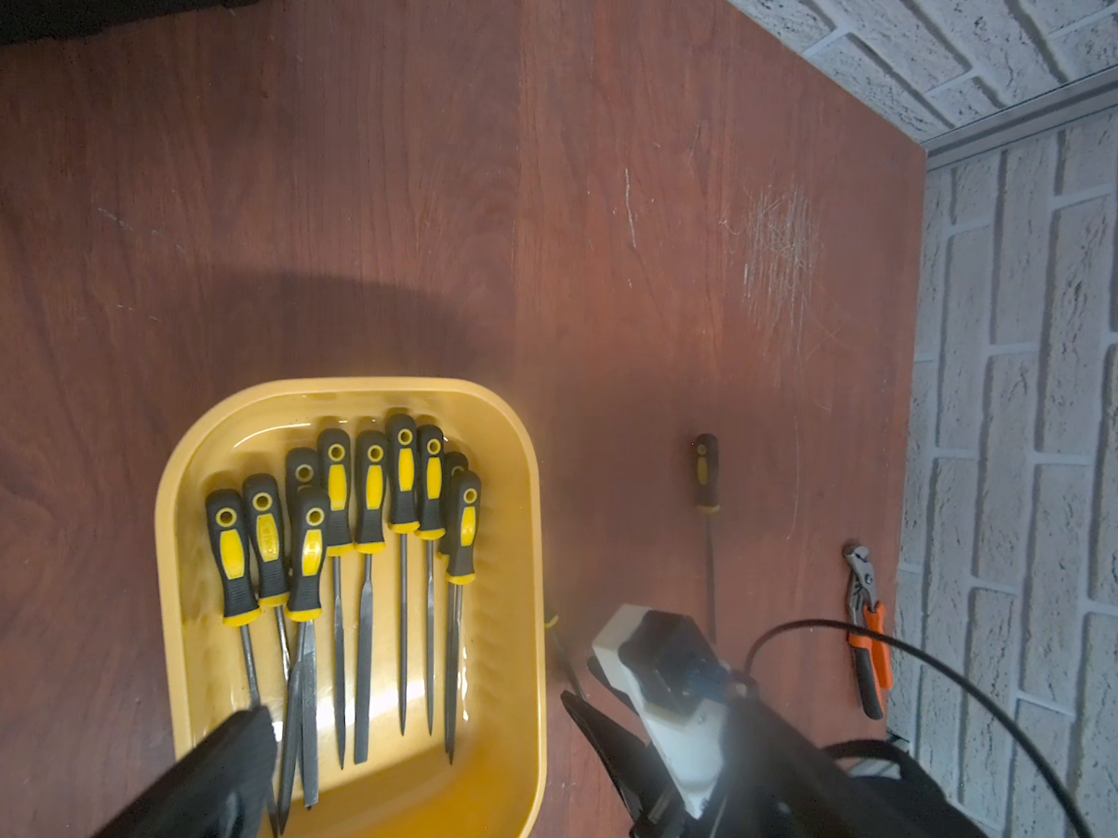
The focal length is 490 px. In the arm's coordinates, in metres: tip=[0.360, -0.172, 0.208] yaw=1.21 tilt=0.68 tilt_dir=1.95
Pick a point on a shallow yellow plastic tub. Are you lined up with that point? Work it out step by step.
Shallow yellow plastic tub: pixel (405, 808)
Spot straight below the gripper: (330, 544)
Offset right in the image ≈ 0.041 m
Offset up in the image ≈ -0.152 m
Image right, in the arm's axes = (cos(yaw), sin(yaw)) = (cos(1.21), sin(1.21)) = (0.353, 0.936)
Image up, in the arm's axes = (-sin(yaw), cos(yaw)) = (-0.936, 0.353)
Move = offset right × image right + offset up × image up = 0.041 × (0.353, 0.936) + (-0.152) × (-0.936, 0.353) = (0.157, -0.015) m
New position = tip + move = (0.360, -0.172) + (0.157, -0.015) = (0.517, -0.187) m
Distance to move = √(0.157² + (-0.015)²) = 0.158 m
Lined up (within 0.02 m)? 0.158 ≥ 0.02, so no
